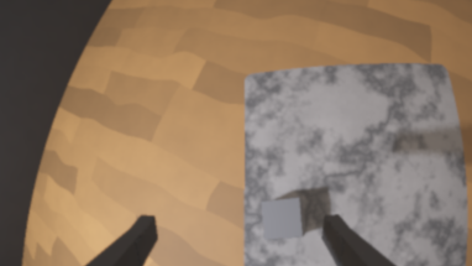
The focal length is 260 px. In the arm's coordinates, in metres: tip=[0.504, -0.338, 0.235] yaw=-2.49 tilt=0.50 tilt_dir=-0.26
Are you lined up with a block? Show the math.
Block: at (283, 218)
Going straight down, the gripper lands at: (282, 217)
Gap right in the picture ~ 0.001 m
Gap up in the picture ~ -0.001 m
Picture right, in the arm's axes = (cos(yaw), sin(yaw)) = (cos(-2.49), sin(-2.49)) = (-0.795, -0.606)
Picture up, in the arm's axes = (-sin(yaw), cos(yaw)) = (0.606, -0.795)
Move = gap right * picture right + gap up * picture up = 0.001 * (-0.795, -0.606) + (-0.001) * (0.606, -0.795) = (-0.001, 0.000) m
Goal = tip + move = (0.504, -0.338) + (-0.001, 0.000) = (0.503, -0.338) m
Length of the move = sqrt((-0.001)**2 + 0.000**2) = 0.001 m
Lined up (within 0.02 m)? 0.001 < 0.02, so yes
